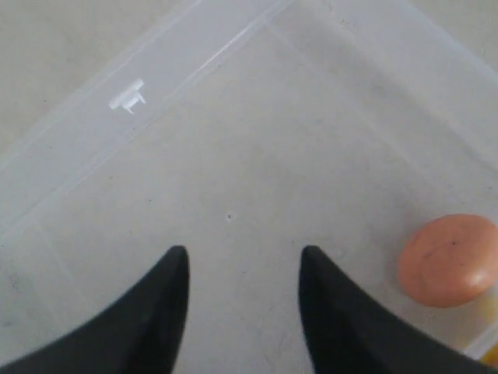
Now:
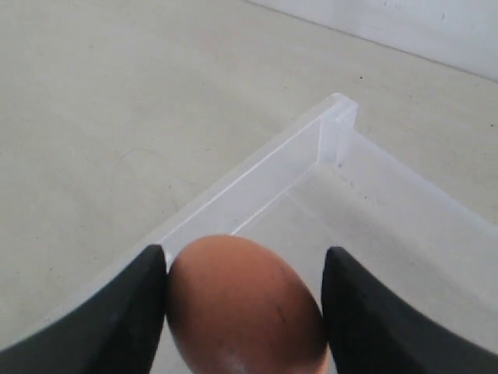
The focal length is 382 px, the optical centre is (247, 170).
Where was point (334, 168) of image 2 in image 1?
out of view
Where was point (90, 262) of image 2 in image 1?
[78, 99]
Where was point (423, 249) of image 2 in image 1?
[402, 83]
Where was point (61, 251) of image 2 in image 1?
[50, 89]
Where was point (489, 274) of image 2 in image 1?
[464, 107]
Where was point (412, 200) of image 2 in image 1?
[402, 32]
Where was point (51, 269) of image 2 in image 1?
[43, 105]
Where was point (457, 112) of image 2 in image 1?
out of view
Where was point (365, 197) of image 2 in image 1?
[352, 30]
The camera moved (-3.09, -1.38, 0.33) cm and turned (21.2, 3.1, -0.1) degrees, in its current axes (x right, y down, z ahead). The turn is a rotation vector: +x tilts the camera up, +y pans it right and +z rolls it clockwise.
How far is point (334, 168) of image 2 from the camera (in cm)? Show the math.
Match in image 1: out of view, so can't triangulate
Depth by eye ≈ 31.4 cm
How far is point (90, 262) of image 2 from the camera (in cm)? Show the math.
Match in image 1: (78, 99)
Lens distortion: small
Without the rotation = (78, 99) rotated by (-21.2, -3.1, 0.1) degrees = (52, 242)
Parallax in x = 52 − 90 = -38 px
Pixels from centre = 52 − 247 = -195 px
Depth = (focal length × move right − pixels from centre × move ahead) / parallax = (382 × (-3.09) − (-195) × 0.33) / (-38) = (-1180.38 − (-64.35)) / (-38) = -1116.03 / (-38) = 29.4 cm
